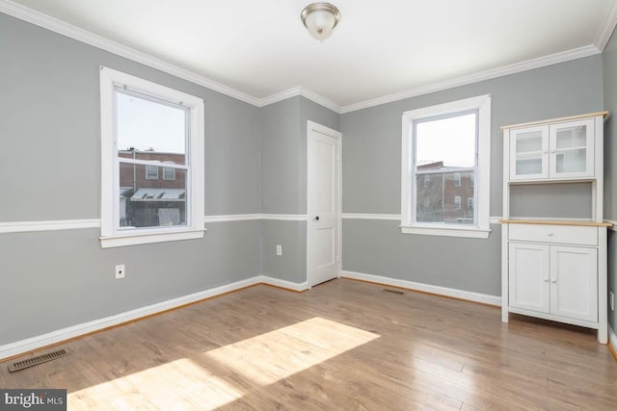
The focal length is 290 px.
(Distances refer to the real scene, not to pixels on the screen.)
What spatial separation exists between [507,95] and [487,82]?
0.27 meters

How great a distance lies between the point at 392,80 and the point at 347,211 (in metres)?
1.84

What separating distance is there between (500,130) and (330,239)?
7.94ft

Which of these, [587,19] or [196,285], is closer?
[587,19]

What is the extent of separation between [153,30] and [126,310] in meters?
2.48

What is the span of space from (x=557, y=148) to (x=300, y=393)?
2867mm

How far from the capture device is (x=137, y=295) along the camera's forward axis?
9.00ft

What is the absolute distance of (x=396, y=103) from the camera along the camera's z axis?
12.5 feet

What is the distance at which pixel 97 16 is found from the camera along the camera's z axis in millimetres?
2213

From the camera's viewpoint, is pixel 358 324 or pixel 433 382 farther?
pixel 358 324

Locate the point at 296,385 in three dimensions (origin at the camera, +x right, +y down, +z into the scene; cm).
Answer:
(-7, 110, 176)

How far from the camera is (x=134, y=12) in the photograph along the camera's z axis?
217cm

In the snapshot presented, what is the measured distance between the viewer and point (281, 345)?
226 centimetres

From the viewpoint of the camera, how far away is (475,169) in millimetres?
3293

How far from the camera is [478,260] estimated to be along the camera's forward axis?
321 cm

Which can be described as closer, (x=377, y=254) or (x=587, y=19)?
(x=587, y=19)

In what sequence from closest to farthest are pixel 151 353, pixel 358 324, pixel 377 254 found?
pixel 151 353 → pixel 358 324 → pixel 377 254

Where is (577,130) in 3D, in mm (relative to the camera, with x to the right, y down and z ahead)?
(2292, -640, 2453)

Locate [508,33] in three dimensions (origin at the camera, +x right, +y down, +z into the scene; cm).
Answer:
(168, -145, 242)

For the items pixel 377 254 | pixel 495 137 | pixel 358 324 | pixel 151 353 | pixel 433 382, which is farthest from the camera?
pixel 377 254

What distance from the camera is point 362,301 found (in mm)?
3254

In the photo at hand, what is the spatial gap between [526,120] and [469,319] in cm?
207

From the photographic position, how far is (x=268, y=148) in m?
3.95
